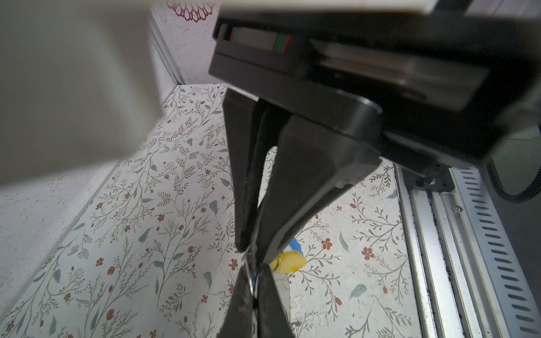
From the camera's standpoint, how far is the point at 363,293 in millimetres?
283

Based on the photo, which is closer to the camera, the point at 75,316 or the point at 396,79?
the point at 396,79

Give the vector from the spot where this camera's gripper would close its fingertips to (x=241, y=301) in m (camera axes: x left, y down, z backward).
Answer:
(0.004, -0.005, 0.025)

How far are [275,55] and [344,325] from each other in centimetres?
34.1

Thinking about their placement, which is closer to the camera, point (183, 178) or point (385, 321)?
point (385, 321)

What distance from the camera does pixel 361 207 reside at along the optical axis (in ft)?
1.161

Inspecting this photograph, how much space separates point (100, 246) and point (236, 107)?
0.509 metres

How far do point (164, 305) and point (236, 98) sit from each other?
38.3cm

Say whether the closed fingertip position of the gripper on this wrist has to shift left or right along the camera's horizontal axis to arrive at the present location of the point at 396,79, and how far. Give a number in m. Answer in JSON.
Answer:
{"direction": "right", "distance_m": 0.037}

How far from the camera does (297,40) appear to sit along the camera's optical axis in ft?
0.201

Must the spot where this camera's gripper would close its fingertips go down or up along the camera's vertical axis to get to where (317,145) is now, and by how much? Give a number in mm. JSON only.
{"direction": "up", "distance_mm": 57}

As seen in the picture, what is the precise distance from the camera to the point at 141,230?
420mm

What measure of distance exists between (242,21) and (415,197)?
1.365 ft

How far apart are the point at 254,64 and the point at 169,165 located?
0.504 m

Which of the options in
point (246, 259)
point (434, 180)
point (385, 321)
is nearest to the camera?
point (246, 259)

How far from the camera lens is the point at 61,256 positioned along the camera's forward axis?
0.422 meters

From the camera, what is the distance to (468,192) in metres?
0.331

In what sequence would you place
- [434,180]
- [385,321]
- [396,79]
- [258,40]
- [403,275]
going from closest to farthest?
[396,79]
[258,40]
[385,321]
[403,275]
[434,180]

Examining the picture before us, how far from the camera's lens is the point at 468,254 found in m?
0.284

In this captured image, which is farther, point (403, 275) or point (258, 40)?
point (403, 275)

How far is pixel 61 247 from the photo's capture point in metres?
0.435

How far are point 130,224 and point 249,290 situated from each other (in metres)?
0.462

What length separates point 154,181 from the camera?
1.621 feet

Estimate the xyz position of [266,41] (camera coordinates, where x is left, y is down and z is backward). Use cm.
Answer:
(-0.5, -4.2, -6.8)

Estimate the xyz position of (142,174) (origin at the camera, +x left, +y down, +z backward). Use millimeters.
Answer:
(305, 19, -517)

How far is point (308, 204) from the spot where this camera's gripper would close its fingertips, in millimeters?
51

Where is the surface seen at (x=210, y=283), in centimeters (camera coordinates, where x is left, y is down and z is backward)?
(7.6, 19.1, -33.3)
